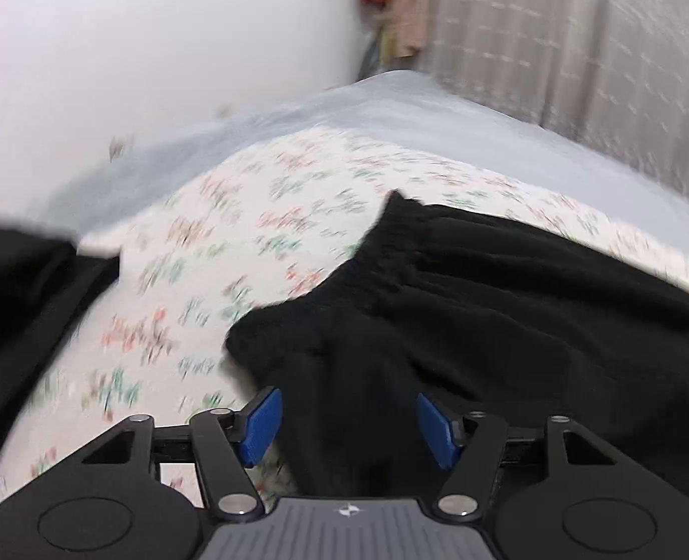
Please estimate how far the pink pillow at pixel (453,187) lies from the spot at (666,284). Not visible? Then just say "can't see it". can't see it
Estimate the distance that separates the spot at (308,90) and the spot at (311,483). 192.4 centimetres
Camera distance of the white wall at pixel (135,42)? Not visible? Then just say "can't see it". 87.0 centimetres
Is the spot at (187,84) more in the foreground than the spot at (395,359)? Nope
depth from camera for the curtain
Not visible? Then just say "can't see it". 139.5 centimetres
